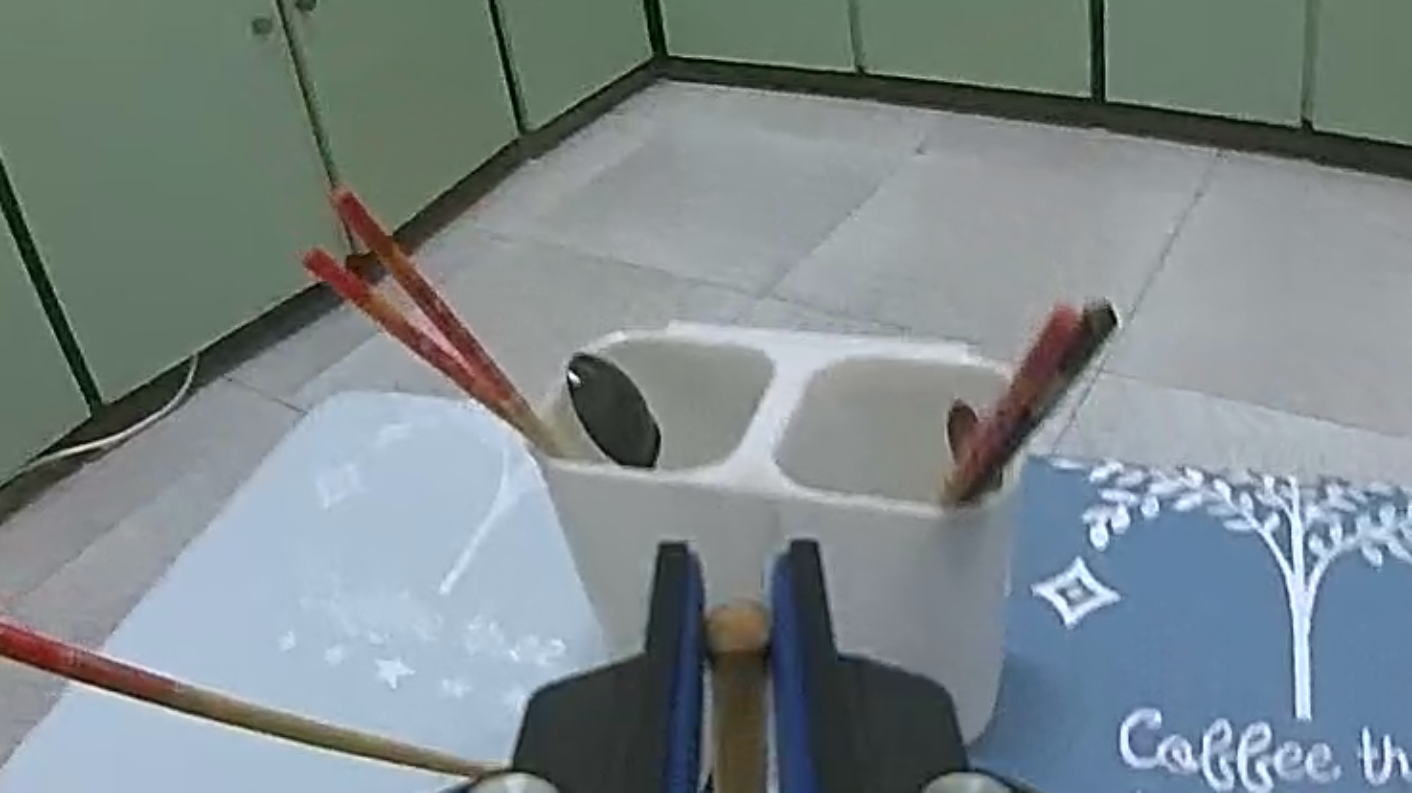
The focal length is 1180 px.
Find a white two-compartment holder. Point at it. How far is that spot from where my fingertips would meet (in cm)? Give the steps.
Where the fingertips would meet: at (744, 617), depth ≈ 12.9 cm
White two-compartment holder: at (788, 435), depth ≈ 34.9 cm
Forward = object depth - fingertip depth = 34.9 - 12.9 = 22.0 cm
Right of the fingertips ≈ 1.5 cm
Down from the fingertips ≈ 0.6 cm
Distance = sqrt(forward^2 + right^2 + down^2) = sqrt(22.0^2 + 1.5^2 + 0.6^2) = 22.1 cm
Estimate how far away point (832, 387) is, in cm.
37.1
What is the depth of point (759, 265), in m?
1.709
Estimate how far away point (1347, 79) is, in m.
1.642
